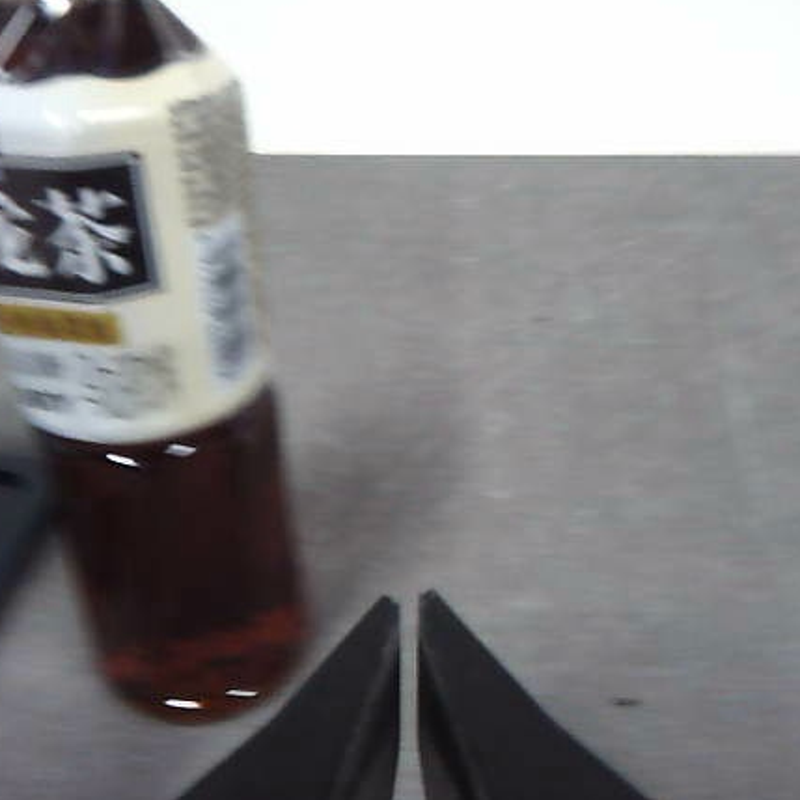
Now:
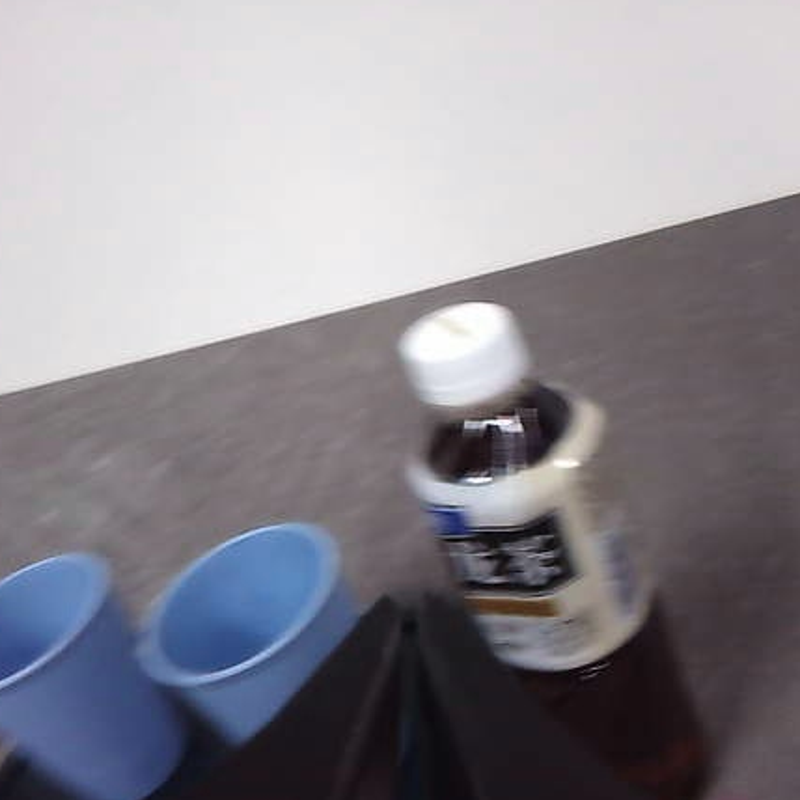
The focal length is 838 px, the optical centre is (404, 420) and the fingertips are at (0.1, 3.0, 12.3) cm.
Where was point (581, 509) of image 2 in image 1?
[175, 176]
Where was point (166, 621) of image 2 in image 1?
out of view
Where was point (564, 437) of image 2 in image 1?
[171, 64]
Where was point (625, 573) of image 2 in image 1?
[232, 311]
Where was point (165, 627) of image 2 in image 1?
out of view
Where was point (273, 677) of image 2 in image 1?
out of view
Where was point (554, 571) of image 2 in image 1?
[121, 266]
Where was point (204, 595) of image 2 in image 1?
out of view
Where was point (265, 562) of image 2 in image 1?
out of view
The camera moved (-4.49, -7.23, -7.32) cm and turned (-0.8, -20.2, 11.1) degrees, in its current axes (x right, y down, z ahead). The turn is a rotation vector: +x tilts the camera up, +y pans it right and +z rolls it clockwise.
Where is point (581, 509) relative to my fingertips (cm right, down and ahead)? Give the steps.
In image 1: (175, 176)
Lens distortion: small
With the camera's turn undone = (175, 176) rotated by (0.8, 20.2, -11.1) degrees = (432, 192)
Parallax in y = 192 - 509 = -317 px
Pixels from centre = 192 - 420 = -228 px
Depth = (focal length · move down - pixels from centre · move ahead) / parallax = (838 · (-7.23) - (-228) · (-7.32)) / (-317) = (-6058.74 - 1668.96) / (-317) = -7727.7 / (-317) = 24.4 cm
Right of the camera = (x - centre x) · depth / focal length = (581 - 404) · 24.4 / 838 = 5.2 cm
Down from the camera = (y - centre y) · depth / focal length = (509 - 420) · 24.4 / 838 = 2.6 cm
From the fingertips = (right, down, depth) - fingertips = (5.2, 2.6, 24.4) - (0.1, 3.0, 12.3) = (5.1, -0.4, 12.1) cm
Between the fingers? no
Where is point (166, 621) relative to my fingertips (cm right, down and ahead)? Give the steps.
In image 1: out of view, so can't triangulate
Depth by eye ≈ 34.6 cm
Right of the camera = (x - centre x) · depth / focal length = (166 - 404) · 34.6 / 838 = -9.8 cm
Down from the camera = (y - centre y) · depth / focal length = (621 - 420) · 34.6 / 838 = 8.3 cm
From the fingertips = (right, down, depth) - fingertips = (-9.8, 8.3, 34.6) - (0.1, 3.0, 12.3) = (-9.9, 5.3, 22.3) cm
Between the fingers? no
